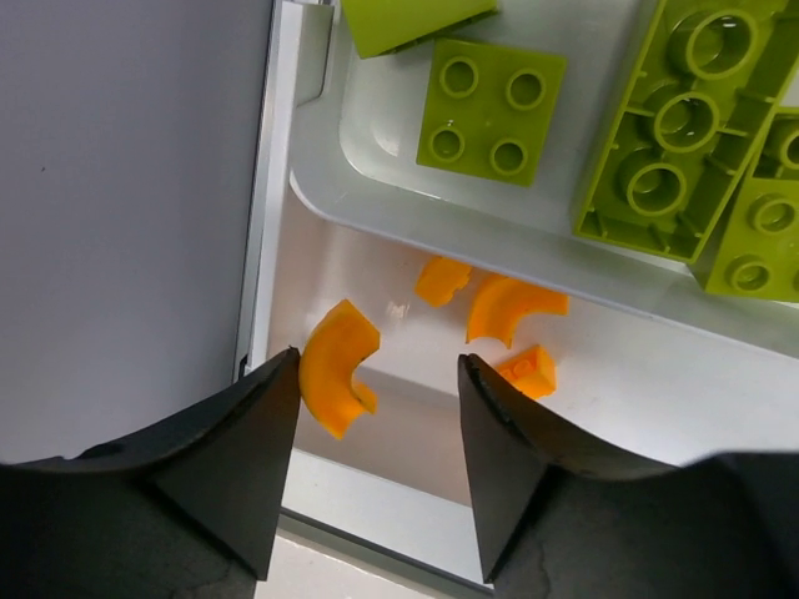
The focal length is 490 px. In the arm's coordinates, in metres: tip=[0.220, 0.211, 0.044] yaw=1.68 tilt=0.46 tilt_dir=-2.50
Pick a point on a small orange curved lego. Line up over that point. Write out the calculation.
Small orange curved lego: pixel (345, 337)
Spot straight below the gripper: (404, 309)
Offset right in the image: about -0.006 m
Offset up in the image: about 0.014 m (measured in the arm's xy plane; from this camera angle, the point appears below the landing spot)
Image right, in the arm's axes = (cos(yaw), sin(yaw)) = (cos(1.68), sin(1.68)) = (-0.109, 0.994)
Image up, in the arm's axes = (-sin(yaw), cos(yaw)) = (-0.994, -0.109)
Move = offset right * image right + offset up * image up = -0.006 * (-0.109, 0.994) + 0.014 * (-0.994, -0.109) = (-0.013, -0.007) m
New position = tip + move = (0.220, 0.211) + (-0.013, -0.007) = (0.207, 0.204) m
Length of the move = sqrt((-0.013)^2 + (-0.007)^2) = 0.015 m
Lined up before moving (within 0.02 m)? 0.015 < 0.02, so yes
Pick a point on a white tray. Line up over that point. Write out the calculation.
White tray: pixel (356, 175)
Spot straight below the gripper: (404, 309)
Offset right in the image: about -0.014 m
Offset up in the image: about 0.050 m
Image right, in the arm's axes = (cos(yaw), sin(yaw)) = (cos(1.68), sin(1.68)) = (-0.109, 0.994)
Image up, in the arm's axes = (-sin(yaw), cos(yaw)) = (-0.994, -0.109)
Move = offset right * image right + offset up * image up = -0.014 * (-0.109, 0.994) + 0.050 * (-0.994, -0.109) = (-0.048, -0.019) m
New position = tip + move = (0.220, 0.211) + (-0.048, -0.019) = (0.172, 0.192) m
Length of the move = sqrt((-0.048)^2 + (-0.019)^2) = 0.052 m
Lined up before moving (within 0.02 m)? 0.052 >= 0.02, so no
